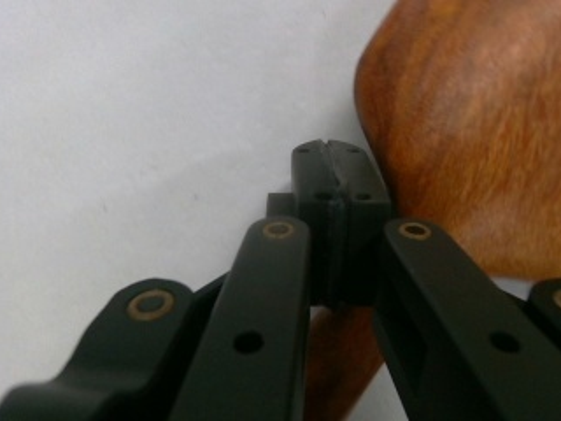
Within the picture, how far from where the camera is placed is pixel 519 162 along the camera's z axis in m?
0.085

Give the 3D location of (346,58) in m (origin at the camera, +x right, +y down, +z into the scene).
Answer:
(0.020, -0.046, 0.114)

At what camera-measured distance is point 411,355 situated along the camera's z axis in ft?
0.231

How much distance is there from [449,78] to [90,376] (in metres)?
0.087

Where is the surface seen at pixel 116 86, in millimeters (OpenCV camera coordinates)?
(-48, -37, 114)

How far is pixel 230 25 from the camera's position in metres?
0.115

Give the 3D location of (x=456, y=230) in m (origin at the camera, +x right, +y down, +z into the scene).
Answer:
(0.043, 0.005, 0.090)

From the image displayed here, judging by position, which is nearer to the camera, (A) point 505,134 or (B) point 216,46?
(A) point 505,134

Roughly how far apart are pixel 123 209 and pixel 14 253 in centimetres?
3.3

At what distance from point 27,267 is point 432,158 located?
0.113 m

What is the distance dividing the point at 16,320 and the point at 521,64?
0.145 meters

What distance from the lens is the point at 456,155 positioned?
0.085m

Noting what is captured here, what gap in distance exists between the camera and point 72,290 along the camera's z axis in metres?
0.110

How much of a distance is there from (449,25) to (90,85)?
0.099 metres

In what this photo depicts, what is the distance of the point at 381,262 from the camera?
0.080 m

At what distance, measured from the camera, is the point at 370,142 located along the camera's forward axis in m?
0.094

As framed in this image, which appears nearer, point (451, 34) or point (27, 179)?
point (451, 34)

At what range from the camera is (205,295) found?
72 mm

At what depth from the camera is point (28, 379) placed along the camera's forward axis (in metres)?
0.108

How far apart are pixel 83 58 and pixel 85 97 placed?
12 millimetres

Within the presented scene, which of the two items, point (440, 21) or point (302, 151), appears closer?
point (440, 21)
